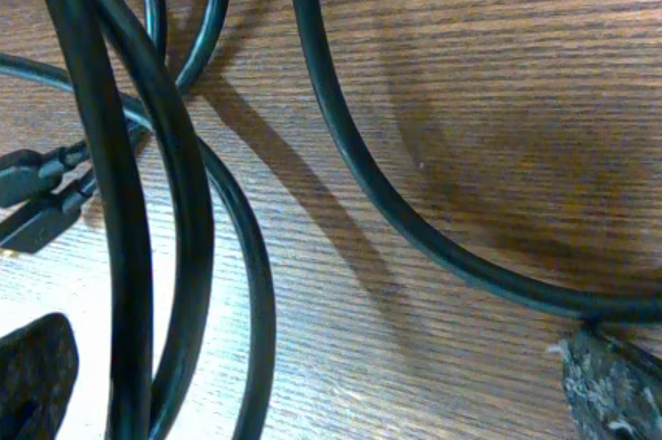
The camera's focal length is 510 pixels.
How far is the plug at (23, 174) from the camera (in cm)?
14.9
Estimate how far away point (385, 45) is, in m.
0.115
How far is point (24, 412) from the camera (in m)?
0.080
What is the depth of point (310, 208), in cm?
12.7
